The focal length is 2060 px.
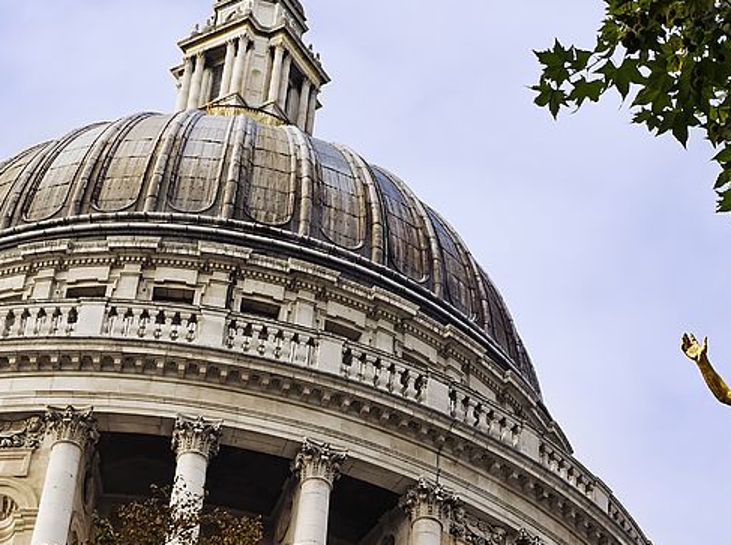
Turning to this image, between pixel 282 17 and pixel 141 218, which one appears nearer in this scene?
pixel 141 218

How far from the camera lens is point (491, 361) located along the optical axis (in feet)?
180

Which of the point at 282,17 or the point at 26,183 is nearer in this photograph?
the point at 26,183

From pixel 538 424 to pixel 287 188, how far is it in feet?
30.0

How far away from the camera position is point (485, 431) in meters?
46.0

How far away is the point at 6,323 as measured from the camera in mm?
45881

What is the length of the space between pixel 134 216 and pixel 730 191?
37194 mm

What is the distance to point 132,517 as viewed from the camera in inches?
960

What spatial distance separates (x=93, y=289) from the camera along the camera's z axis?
51.3 meters

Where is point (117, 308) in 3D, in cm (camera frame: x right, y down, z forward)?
(-545, 80, 4565)

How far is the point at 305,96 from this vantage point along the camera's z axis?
67.5m

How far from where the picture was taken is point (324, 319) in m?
51.1

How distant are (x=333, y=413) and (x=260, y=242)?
889 cm

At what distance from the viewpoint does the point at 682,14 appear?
1651 cm

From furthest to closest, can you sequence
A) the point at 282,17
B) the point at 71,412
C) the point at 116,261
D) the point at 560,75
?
the point at 282,17, the point at 116,261, the point at 71,412, the point at 560,75

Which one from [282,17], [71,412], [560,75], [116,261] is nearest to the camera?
[560,75]

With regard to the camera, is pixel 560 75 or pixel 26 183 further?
pixel 26 183

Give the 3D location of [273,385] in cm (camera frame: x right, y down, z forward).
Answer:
(-196, 241, 4427)

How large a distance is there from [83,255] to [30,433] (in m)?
8.81

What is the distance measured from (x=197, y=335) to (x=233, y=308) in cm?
539

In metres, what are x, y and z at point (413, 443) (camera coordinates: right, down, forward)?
(1.05, 3.74, 45.01)

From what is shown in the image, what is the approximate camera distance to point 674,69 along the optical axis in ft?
54.5

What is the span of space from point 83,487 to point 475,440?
337 inches
